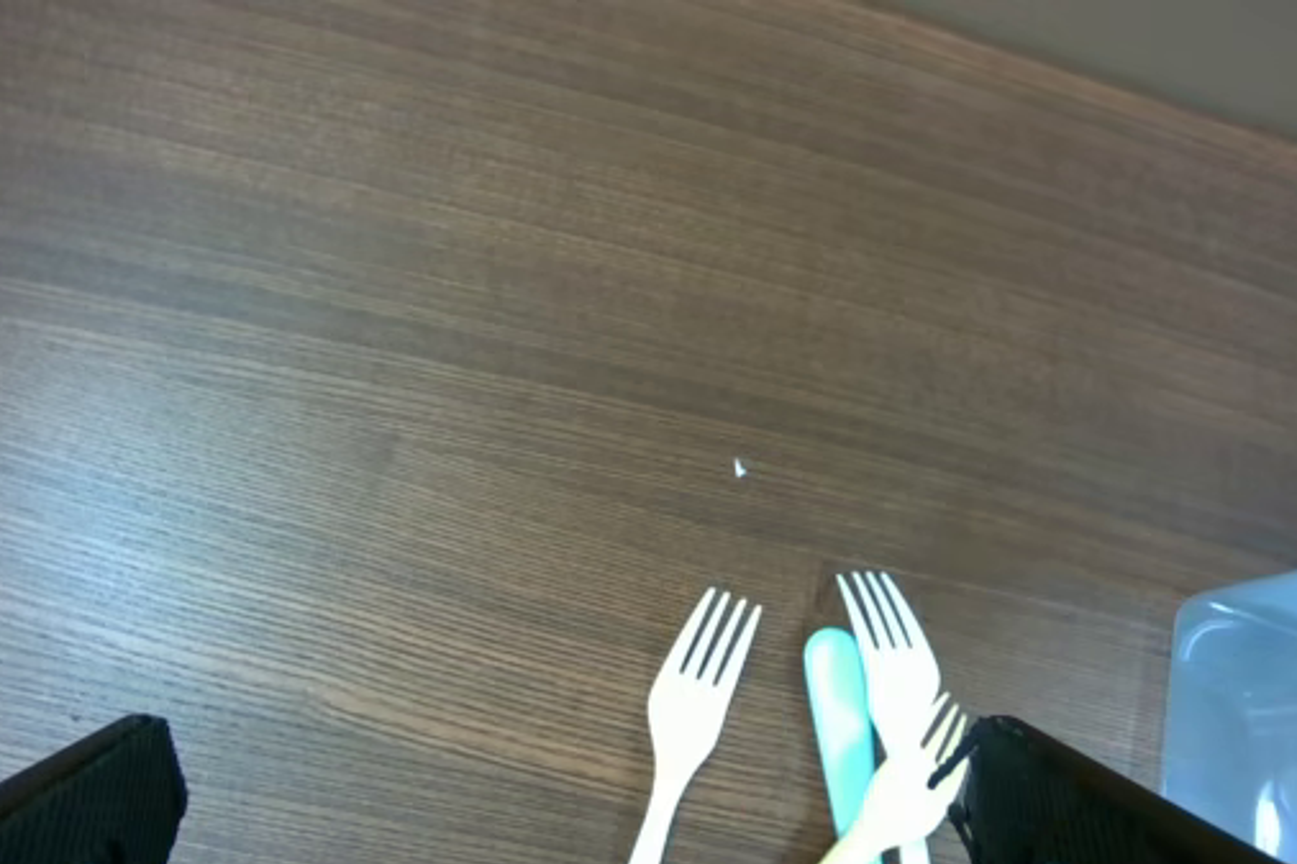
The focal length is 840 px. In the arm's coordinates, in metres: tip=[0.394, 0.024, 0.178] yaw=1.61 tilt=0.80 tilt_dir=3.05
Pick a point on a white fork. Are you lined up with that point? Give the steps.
White fork: at (698, 675)
Spot straight below the gripper: (494, 753)
Offset right in the image ≈ 0.070 m
Offset up in the image ≈ 0.027 m
Image right, in the arm's axes = (cos(yaw), sin(yaw)) = (cos(1.61), sin(1.61)) = (-0.039, 0.999)
Image up, in the arm's axes = (-sin(yaw), cos(yaw)) = (-0.999, -0.039)
Move = offset right × image right + offset up × image up = 0.070 × (-0.039, 0.999) + 0.027 × (-0.999, -0.039) = (-0.030, 0.069) m
New position = tip + move = (0.394, 0.024) + (-0.030, 0.069) = (0.364, 0.093) m
Distance to move = √((-0.030)² + 0.069²) = 0.075 m
Lined up (within 0.02 m)? 0.075 ≥ 0.02, so no
